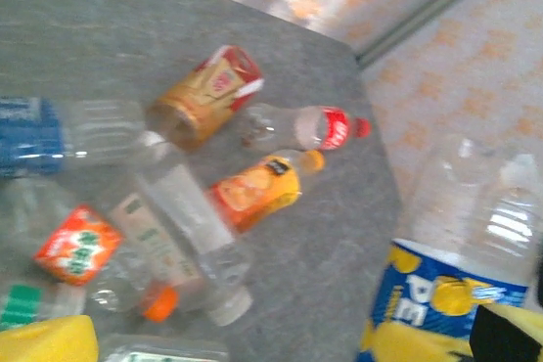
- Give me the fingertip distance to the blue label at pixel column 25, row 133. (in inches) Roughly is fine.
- around 11 inches
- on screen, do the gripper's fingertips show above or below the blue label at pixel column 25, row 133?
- below
